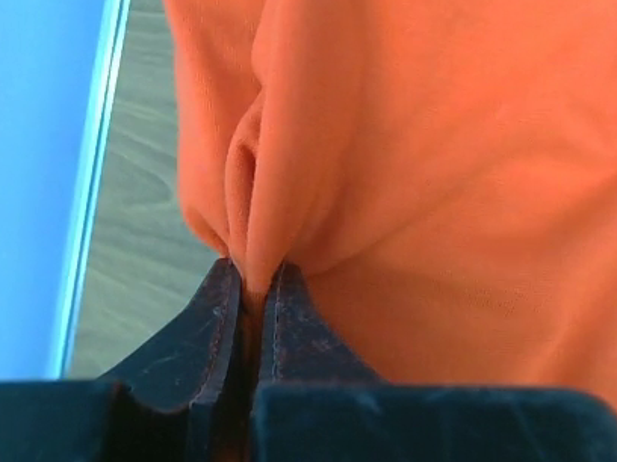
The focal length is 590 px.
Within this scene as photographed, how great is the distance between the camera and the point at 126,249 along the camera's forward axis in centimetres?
25.3

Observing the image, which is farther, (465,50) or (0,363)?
(0,363)

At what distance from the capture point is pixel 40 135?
0.916ft

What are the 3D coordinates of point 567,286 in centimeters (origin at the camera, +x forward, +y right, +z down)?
(15.0, 6.4, 1.4)

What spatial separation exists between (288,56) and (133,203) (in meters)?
0.136

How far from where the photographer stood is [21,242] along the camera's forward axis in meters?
0.290

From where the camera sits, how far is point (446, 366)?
160mm

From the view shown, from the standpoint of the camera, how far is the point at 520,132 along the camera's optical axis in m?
0.151

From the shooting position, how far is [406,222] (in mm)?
158

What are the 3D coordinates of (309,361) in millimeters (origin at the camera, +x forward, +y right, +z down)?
(84, 0, 18)

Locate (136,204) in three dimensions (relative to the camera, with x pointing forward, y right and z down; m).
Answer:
(0.248, -0.073, -0.011)

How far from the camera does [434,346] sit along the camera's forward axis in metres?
0.161

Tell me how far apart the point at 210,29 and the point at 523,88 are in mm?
84

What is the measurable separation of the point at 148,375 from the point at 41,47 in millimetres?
239

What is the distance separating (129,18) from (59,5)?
0.050 m

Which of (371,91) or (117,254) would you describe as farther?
(117,254)

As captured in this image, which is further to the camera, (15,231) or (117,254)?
(15,231)

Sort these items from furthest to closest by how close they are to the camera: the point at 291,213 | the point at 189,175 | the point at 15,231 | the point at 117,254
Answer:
1. the point at 15,231
2. the point at 117,254
3. the point at 189,175
4. the point at 291,213

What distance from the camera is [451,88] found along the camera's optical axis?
15.1 centimetres

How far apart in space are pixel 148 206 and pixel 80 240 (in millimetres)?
69

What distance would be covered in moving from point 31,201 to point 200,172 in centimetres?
17.0

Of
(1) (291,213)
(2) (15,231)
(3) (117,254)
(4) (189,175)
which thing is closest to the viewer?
(1) (291,213)

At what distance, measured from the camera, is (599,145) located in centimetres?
14.6
